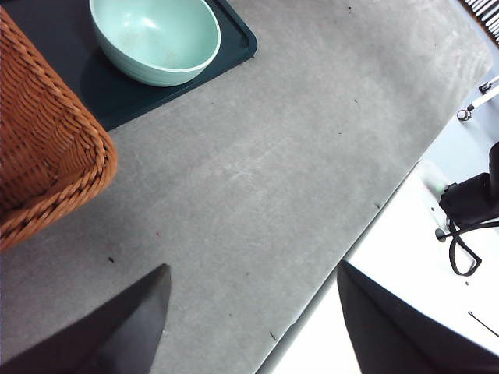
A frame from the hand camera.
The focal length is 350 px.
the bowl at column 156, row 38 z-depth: 0.392 m
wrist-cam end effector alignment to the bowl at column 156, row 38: Left by 0.110 m, up by 0.088 m
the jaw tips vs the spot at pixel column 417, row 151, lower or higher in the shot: Lower
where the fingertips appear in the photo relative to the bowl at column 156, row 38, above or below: Below
